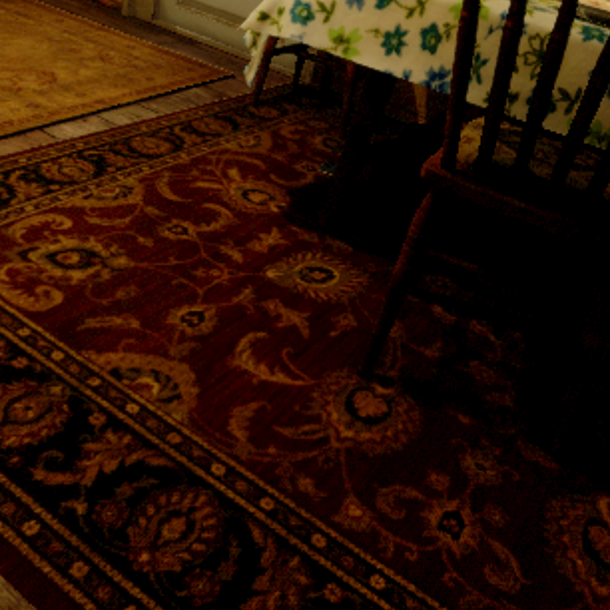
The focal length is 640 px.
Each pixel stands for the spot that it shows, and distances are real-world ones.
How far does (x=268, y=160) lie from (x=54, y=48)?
4.69 feet

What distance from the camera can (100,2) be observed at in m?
3.98

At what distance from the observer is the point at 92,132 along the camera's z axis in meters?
2.40

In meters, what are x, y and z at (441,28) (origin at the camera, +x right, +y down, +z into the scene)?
(0.34, -0.69, 1.46)

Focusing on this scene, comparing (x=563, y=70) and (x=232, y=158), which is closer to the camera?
(x=563, y=70)

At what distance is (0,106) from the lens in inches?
95.7

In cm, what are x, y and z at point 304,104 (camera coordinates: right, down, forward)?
(0, -101, 307)

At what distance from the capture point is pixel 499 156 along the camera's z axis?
127cm

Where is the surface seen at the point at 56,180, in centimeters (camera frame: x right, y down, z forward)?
(-79, -42, 207)

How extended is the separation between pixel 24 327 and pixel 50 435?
324 millimetres

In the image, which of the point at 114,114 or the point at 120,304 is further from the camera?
the point at 114,114

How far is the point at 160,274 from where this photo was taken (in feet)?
5.82

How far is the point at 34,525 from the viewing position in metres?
1.18

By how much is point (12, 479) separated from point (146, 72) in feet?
7.56

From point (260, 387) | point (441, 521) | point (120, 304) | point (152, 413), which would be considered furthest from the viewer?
point (120, 304)

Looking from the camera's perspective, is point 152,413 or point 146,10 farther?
point 146,10

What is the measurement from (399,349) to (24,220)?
111 centimetres

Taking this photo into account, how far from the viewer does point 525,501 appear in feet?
4.50

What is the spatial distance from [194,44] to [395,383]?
281 cm

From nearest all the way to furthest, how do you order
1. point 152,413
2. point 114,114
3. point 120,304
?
point 152,413 < point 120,304 < point 114,114

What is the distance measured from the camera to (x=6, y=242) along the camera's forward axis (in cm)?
177

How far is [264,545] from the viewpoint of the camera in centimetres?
122

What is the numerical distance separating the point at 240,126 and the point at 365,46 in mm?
1200
